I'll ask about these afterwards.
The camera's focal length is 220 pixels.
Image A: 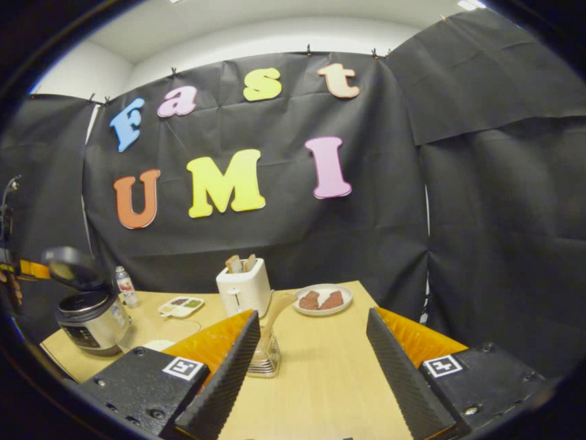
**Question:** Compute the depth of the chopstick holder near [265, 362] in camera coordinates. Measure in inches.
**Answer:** Approx. 13.6 inches

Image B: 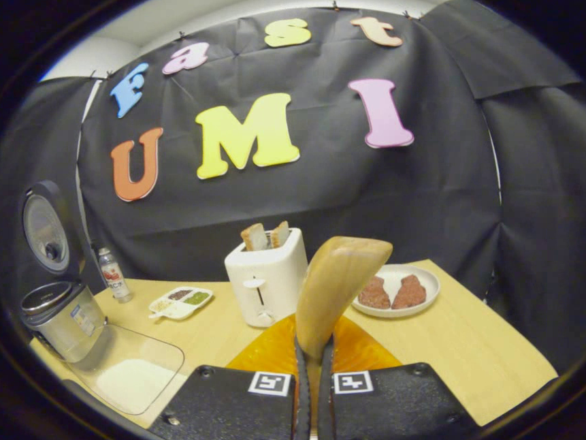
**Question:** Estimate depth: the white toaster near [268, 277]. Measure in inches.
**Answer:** Approx. 13.5 inches

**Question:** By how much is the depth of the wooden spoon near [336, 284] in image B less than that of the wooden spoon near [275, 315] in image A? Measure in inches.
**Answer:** 12.0 inches

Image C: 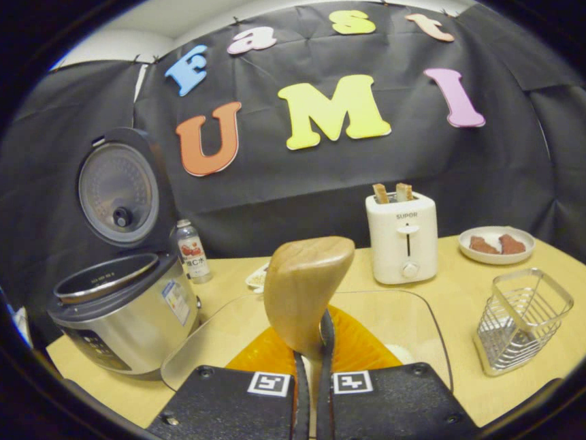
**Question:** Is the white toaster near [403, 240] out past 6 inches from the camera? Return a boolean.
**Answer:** True

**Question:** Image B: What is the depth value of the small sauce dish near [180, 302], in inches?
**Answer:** Approx. 18.6 inches

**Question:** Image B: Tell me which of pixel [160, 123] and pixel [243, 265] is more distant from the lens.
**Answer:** Pixel [160, 123]

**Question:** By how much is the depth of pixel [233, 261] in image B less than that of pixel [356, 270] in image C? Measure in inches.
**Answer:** 4.8 inches

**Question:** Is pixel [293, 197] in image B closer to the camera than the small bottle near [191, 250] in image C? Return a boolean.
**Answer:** False

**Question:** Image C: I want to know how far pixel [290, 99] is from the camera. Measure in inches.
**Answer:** Approx. 26.5 inches

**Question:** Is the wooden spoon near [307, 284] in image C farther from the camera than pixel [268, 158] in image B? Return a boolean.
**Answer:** False

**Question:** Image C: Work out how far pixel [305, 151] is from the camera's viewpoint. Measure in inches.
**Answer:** Approx. 27.4 inches

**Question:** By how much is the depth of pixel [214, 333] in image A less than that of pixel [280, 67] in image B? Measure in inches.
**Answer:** 20.6 inches

